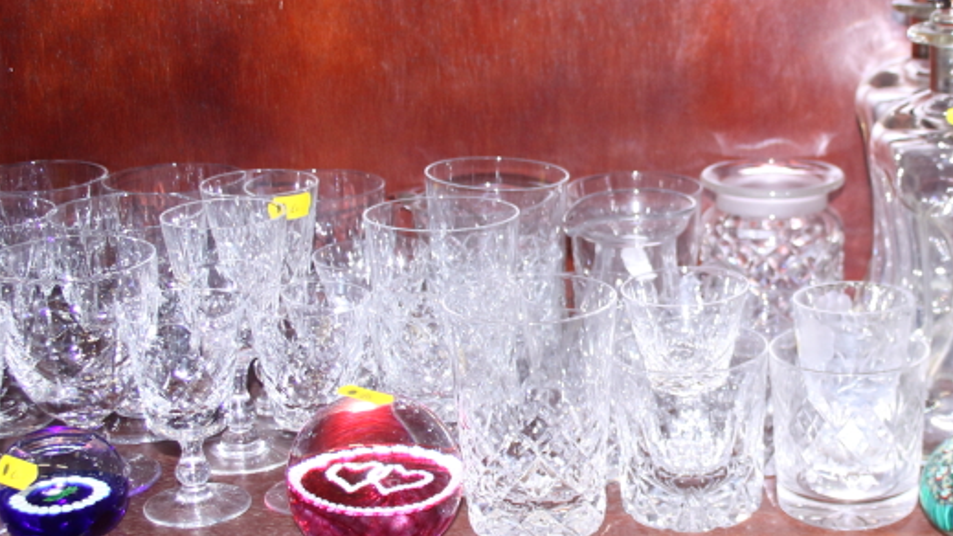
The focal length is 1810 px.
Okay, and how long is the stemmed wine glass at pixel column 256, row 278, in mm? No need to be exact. 139mm
